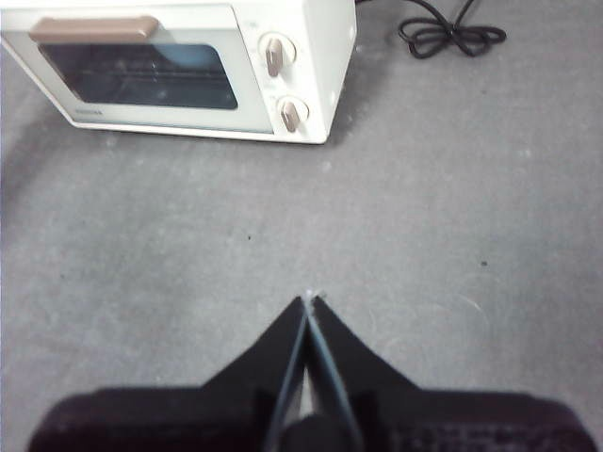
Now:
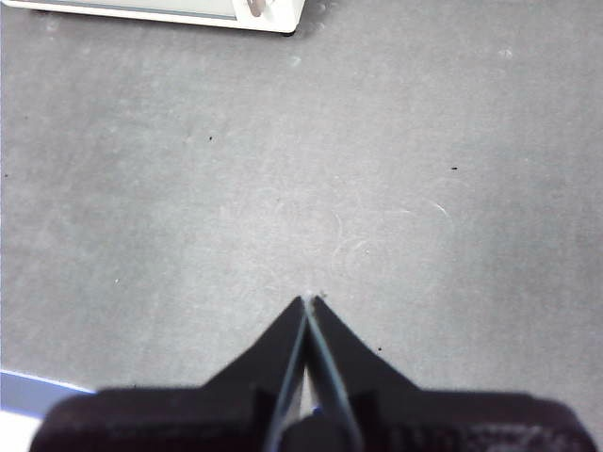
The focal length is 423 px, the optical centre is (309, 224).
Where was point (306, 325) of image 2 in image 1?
on the gripper
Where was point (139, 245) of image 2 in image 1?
[181, 342]
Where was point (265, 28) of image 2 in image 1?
[299, 140]
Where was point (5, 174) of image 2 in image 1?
[61, 275]
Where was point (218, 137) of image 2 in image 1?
[256, 237]
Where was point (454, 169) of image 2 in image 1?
[484, 264]
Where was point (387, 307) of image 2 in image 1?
hidden
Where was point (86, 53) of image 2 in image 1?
[140, 164]
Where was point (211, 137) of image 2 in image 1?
[250, 237]
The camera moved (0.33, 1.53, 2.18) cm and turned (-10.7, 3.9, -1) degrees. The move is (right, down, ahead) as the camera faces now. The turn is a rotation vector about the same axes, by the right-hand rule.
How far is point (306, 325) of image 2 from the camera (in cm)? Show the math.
In image 1: it moves with the camera, so can't triangulate
Estimated depth ≈ 10.8 cm
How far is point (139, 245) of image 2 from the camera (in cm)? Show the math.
In image 1: (181, 342)
Lens distortion: small
Corrected for the turn = (181, 342) rotated by (10.7, -3.9, 1) degrees = (152, 259)
Parallax in y = 259 - 245 = 14 px
Pixels from centre = 259 - 224 = 35 px
Depth = (focal length * move down - pixels from centre * move ahead) / parallax = (423 * 1.53 - 35 * 2.18) / 14 = (647.19 - 76.3) / 14 = 570.89 / 14 = 40.8 cm
